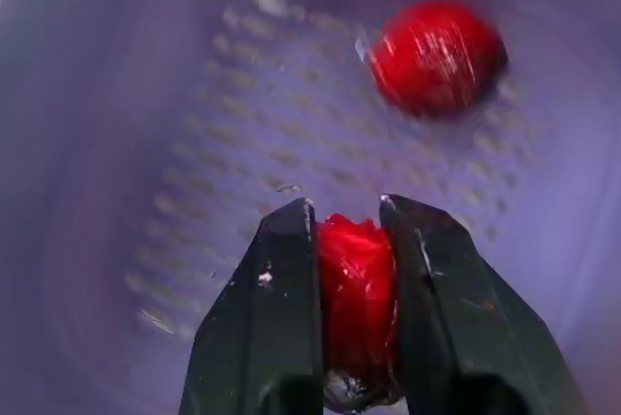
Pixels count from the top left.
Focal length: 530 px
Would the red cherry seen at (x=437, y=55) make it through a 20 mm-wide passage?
no

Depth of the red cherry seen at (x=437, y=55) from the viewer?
Its depth is about 146 mm.

